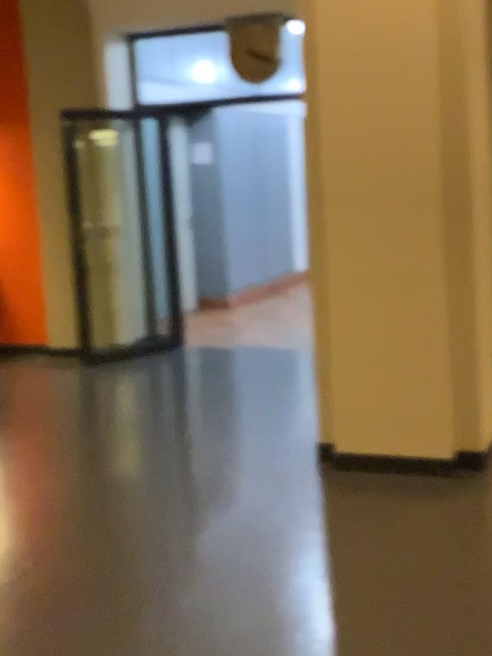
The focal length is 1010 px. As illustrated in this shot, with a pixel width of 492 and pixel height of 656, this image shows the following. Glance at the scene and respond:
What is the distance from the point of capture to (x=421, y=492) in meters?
4.49

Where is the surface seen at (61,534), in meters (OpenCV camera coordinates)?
(-0.77, 0.86, 4.31)

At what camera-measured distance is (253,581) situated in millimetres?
3652

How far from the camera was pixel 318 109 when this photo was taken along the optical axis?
4.62m

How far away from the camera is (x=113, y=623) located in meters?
3.41

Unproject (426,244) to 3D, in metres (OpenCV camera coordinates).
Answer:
(0.83, -0.38, 4.65)

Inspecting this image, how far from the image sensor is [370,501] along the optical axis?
4.41 metres

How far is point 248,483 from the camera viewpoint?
474cm

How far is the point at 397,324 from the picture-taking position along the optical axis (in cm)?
471

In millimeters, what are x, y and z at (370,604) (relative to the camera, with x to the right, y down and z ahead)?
(414, 920, 3433)

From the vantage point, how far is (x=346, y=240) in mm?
4649

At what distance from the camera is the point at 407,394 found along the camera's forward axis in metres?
4.76
